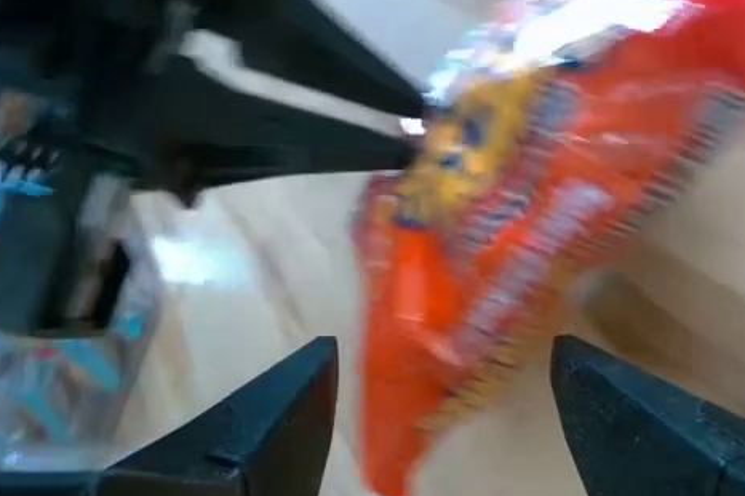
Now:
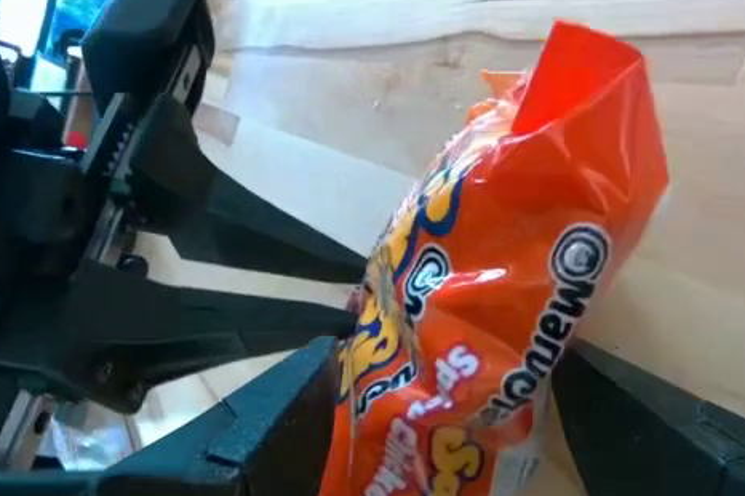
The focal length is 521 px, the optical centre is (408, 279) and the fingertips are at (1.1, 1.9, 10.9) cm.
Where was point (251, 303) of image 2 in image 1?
[316, 120]
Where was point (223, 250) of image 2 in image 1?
[289, 62]
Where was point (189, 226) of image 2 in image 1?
[261, 33]
